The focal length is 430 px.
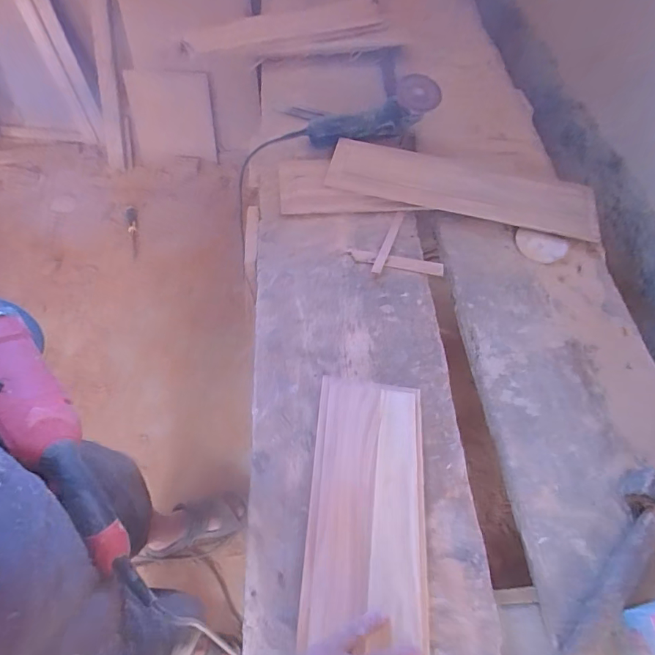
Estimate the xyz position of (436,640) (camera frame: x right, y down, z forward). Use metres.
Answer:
(0.127, 0.366, 0.498)

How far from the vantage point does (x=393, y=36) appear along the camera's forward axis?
1.230 metres

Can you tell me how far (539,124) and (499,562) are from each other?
4.095ft

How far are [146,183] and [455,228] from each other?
1.682m

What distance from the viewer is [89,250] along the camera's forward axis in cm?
168.2

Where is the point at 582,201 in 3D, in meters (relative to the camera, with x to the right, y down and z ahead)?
(0.526, -0.260, 0.876)

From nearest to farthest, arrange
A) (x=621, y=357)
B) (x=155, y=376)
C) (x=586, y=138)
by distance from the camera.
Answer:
(x=621, y=357) < (x=586, y=138) < (x=155, y=376)

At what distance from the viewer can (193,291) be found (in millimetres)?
1624

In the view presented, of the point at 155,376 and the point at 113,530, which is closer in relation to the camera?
the point at 113,530

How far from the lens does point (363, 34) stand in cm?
120.4

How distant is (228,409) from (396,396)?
88.5cm

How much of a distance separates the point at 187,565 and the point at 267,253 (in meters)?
0.869

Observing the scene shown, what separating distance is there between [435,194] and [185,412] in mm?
994

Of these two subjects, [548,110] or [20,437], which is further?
[548,110]

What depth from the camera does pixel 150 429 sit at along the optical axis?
130.2 centimetres

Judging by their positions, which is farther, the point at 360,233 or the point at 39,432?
the point at 360,233

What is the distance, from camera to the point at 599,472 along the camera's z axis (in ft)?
1.999

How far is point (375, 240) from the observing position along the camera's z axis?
0.831m

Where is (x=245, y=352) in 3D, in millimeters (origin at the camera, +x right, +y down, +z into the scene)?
(-291, 87, 1516)

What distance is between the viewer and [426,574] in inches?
20.83

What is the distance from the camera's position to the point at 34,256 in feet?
5.361

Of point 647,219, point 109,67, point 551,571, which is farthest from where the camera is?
point 109,67

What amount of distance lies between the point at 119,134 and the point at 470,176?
181.5 cm
